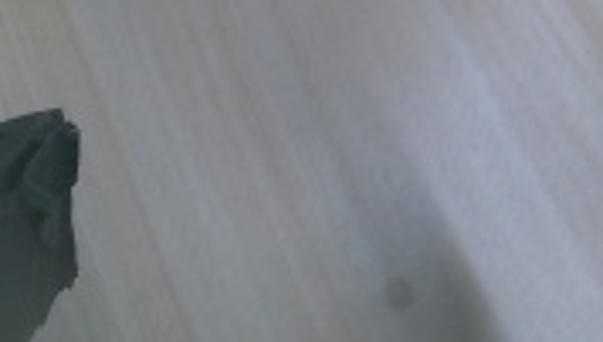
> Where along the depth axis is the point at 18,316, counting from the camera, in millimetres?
82 mm
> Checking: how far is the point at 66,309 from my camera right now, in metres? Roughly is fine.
0.16 m
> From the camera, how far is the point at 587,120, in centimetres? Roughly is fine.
16 cm
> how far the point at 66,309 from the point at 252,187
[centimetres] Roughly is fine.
5 cm
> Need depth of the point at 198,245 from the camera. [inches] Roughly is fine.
6 in
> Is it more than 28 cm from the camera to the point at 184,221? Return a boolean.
False
